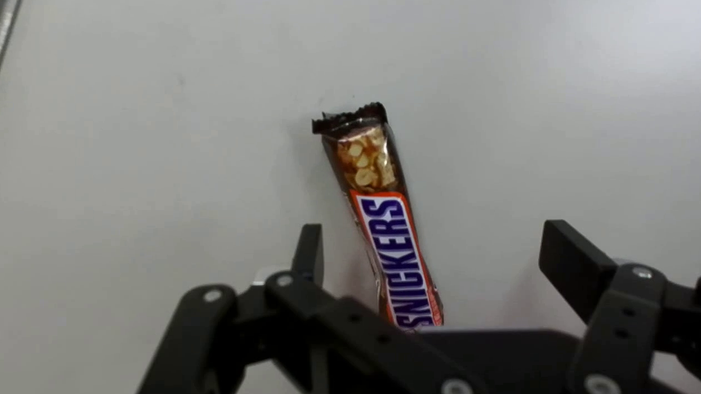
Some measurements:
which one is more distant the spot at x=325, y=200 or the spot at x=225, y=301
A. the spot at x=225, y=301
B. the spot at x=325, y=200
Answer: B.
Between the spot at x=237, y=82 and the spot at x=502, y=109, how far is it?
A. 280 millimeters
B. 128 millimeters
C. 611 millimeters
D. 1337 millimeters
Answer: B.
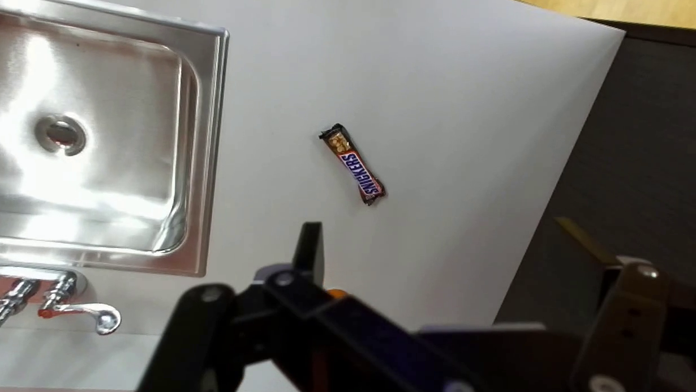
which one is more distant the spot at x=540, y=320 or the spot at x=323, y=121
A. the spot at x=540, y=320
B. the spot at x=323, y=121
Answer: A.
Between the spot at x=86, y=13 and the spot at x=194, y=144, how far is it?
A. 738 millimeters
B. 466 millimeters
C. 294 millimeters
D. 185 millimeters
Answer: D.
